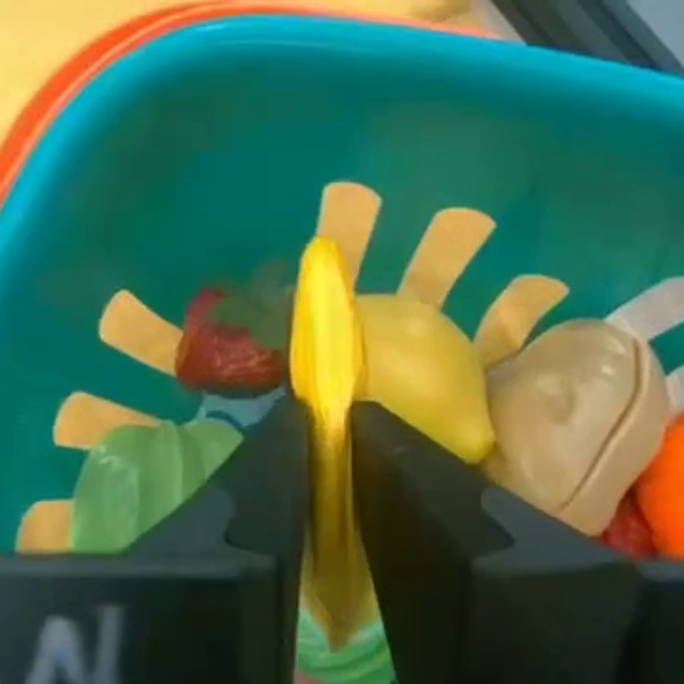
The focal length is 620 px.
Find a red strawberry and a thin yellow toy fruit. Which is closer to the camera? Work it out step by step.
Red strawberry: pixel (227, 352), depth ≈ 16.5 cm
Thin yellow toy fruit: pixel (323, 361), depth ≈ 10.5 cm
Depths: 10.5 < 16.5
Closer: thin yellow toy fruit
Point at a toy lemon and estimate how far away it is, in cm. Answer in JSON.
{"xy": [422, 371], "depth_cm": 14.6}
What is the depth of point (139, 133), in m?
0.116
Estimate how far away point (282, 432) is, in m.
0.092
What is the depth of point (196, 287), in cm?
16.3
